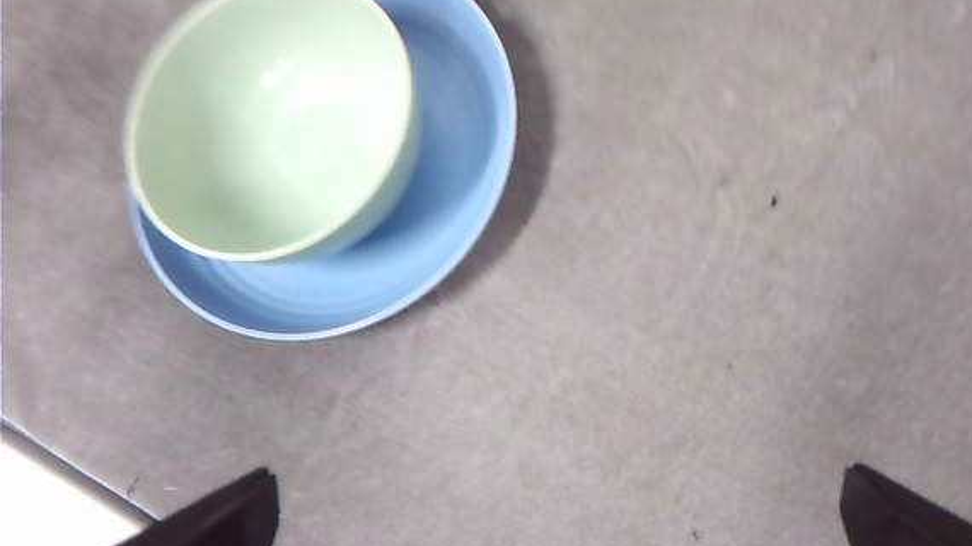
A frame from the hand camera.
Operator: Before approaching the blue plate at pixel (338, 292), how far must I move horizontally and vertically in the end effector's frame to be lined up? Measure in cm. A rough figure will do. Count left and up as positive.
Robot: (11, -6)
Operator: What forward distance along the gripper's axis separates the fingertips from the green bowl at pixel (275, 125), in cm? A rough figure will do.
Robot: 30
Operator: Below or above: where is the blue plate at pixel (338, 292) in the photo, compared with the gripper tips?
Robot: above
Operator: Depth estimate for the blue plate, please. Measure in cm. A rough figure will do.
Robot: 37
